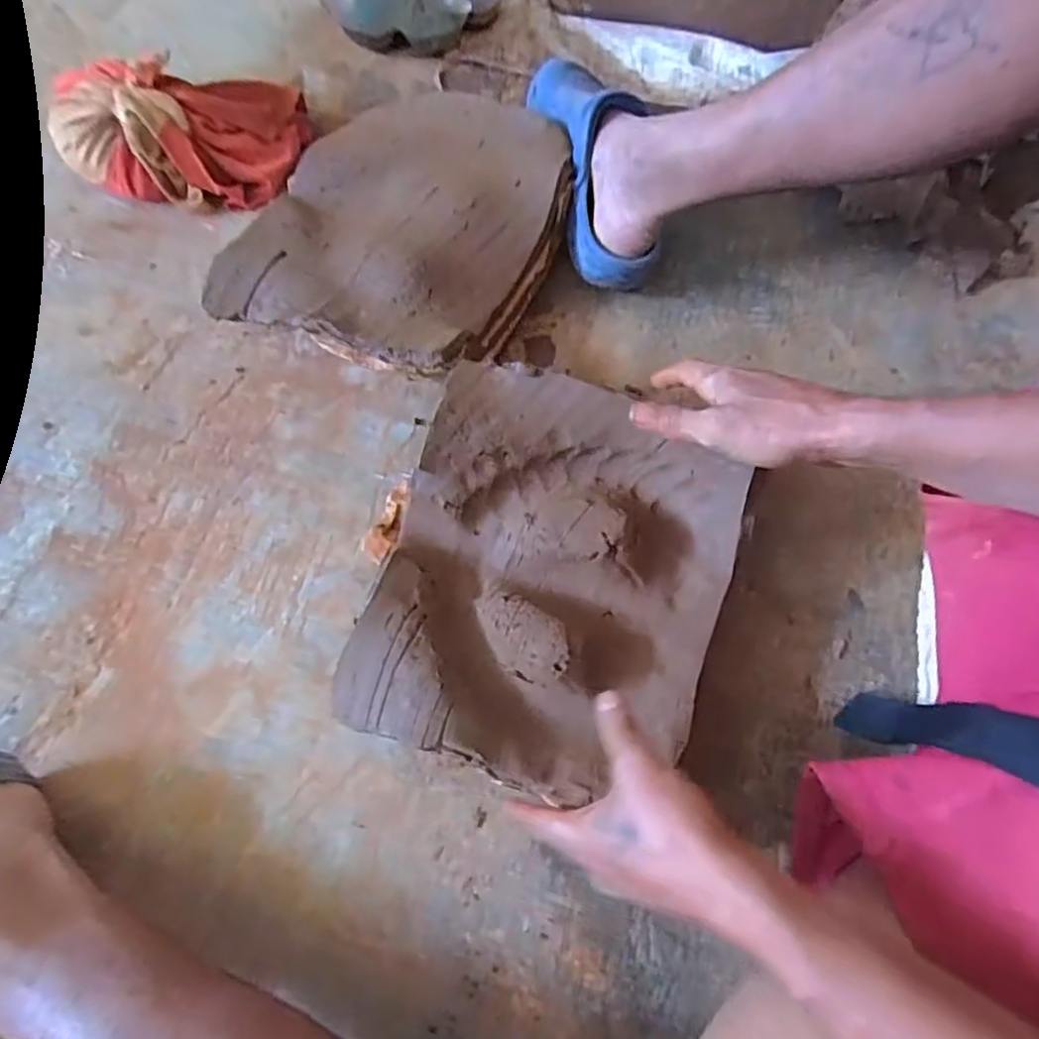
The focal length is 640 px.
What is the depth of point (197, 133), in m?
0.63
